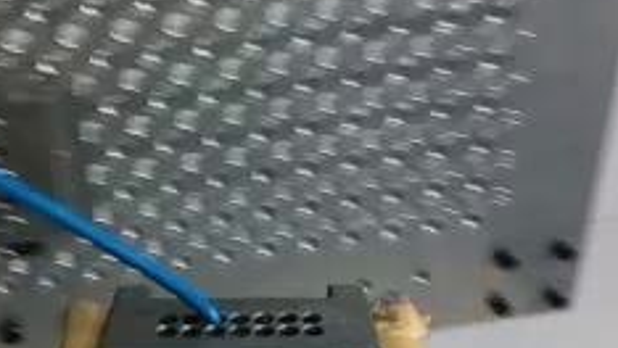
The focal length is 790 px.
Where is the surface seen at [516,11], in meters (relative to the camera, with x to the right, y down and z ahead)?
(0.085, -0.067, 0.343)

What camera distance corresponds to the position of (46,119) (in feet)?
1.01

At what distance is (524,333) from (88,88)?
432 mm

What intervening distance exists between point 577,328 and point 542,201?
272mm

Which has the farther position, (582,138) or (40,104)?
(582,138)

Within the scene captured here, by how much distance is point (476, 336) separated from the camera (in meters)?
0.61

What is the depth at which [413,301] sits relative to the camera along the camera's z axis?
0.41 m

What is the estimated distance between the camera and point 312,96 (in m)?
0.34

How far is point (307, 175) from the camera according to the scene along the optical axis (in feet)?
1.17

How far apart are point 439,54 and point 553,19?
50 mm

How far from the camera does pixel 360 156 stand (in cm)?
35.9

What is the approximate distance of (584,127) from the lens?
38.4 centimetres

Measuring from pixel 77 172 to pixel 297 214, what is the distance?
0.332 ft

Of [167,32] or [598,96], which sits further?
[598,96]

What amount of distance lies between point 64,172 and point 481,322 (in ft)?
0.77

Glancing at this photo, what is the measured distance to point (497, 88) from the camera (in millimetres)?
359

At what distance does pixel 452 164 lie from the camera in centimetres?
37.5

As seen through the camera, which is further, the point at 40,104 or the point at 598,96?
the point at 598,96

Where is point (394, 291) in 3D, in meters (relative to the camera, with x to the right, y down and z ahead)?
(0.043, 0.059, 0.404)

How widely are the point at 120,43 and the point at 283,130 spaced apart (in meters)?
0.08

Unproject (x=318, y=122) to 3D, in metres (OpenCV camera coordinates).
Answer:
(0.004, -0.022, 0.344)
